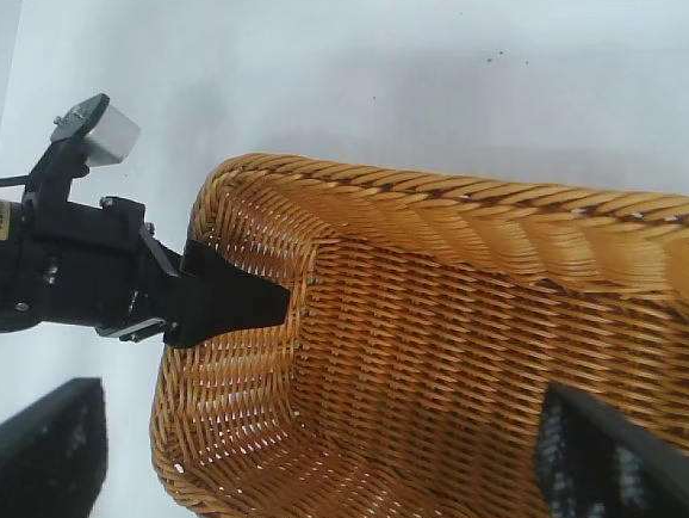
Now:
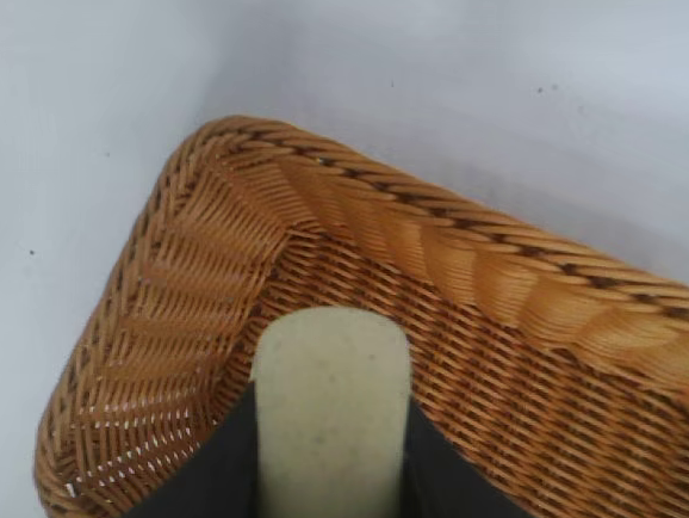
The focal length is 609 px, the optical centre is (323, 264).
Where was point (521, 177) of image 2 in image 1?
[490, 141]
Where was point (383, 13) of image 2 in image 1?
[359, 47]
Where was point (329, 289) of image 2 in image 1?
[354, 280]
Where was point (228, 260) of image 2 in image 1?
[270, 277]
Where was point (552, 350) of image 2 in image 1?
[537, 283]
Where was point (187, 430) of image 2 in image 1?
[273, 421]
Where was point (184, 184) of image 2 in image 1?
[205, 219]
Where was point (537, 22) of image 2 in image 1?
[478, 7]
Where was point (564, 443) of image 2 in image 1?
[567, 366]
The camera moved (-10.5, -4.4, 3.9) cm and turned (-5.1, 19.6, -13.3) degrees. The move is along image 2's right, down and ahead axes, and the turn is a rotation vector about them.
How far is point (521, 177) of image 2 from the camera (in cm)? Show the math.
In image 1: (490, 141)
Lens distortion: small
With the camera's turn undone = (490, 141) rotated by (5.1, -19.6, 13.3) degrees = (310, 107)
Shift in x = 310 - 521 = -211 px
Pixels from centre = 310 - 323 = -13 px
Depth = (focal length · move right - pixels from centre · move ahead) / shift = (609 · (-10.5) - (-13) · 3.9) / (-211) = (-6394.5 - (-50.7)) / (-211) = -6343.8 / (-211) = 30.1 cm
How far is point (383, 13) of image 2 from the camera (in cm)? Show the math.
In image 1: (359, 47)
Lens distortion: small
With the camera's turn undone = (359, 47) rotated by (5.1, -19.6, 13.3) degrees = (205, -32)
Shift in x = 205 - 383 = -178 px
Pixels from centre = 205 - 323 = -118 px
Depth = (focal length · move right - pixels from centre · move ahead) / shift = (609 · (-10.5) - (-118) · 3.9) / (-178) = (-6394.5 - (-460.2)) / (-178) = -5934.3 / (-178) = 33.3 cm
